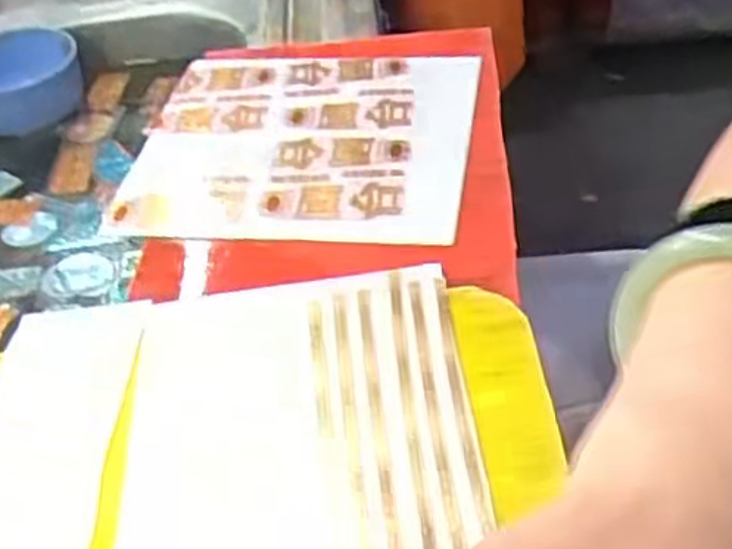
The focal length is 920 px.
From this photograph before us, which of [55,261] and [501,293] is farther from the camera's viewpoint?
[55,261]

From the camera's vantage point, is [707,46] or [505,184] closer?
[505,184]

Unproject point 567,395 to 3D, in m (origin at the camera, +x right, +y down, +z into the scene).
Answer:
(0.250, 0.150, 1.172)

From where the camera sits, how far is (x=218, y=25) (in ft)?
2.611

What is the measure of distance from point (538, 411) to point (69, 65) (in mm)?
529

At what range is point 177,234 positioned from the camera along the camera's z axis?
54.9cm

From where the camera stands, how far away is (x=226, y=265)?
1.738 feet

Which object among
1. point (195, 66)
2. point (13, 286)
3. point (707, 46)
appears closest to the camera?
point (13, 286)

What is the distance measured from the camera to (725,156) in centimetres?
33.8

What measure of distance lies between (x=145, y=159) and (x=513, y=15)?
2.469 feet

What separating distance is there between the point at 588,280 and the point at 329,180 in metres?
0.647

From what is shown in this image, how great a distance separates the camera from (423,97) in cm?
64.3

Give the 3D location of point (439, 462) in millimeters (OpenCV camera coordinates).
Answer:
(32, 81, 407)

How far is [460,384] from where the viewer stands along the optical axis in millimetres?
429

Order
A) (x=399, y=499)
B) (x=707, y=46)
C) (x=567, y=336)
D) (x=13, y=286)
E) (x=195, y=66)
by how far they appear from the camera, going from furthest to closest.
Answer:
1. (x=707, y=46)
2. (x=567, y=336)
3. (x=195, y=66)
4. (x=13, y=286)
5. (x=399, y=499)

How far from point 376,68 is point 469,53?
0.068m

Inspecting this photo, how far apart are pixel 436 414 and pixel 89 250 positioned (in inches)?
12.56

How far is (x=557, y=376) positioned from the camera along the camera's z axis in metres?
1.172

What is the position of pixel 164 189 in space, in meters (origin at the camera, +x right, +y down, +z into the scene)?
(-0.126, -0.053, 0.572)

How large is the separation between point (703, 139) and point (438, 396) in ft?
6.448

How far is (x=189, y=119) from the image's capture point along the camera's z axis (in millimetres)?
644

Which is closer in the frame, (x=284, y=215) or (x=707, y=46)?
(x=284, y=215)

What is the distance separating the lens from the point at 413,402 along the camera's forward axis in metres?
0.434
